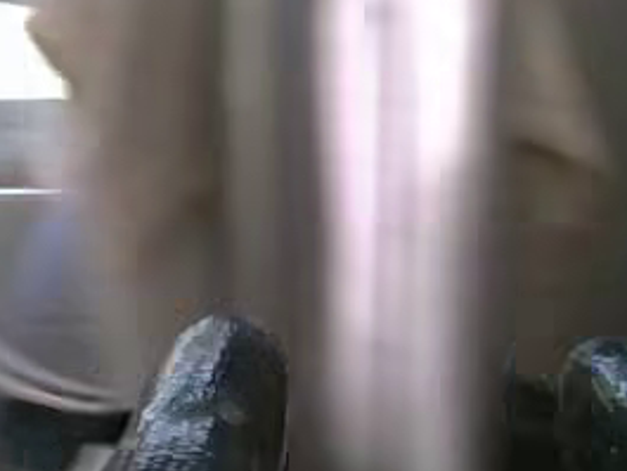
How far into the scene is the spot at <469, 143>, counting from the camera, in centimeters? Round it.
36
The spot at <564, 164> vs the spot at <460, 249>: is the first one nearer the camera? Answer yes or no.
no
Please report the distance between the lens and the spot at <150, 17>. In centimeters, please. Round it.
43
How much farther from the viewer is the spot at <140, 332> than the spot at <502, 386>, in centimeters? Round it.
7
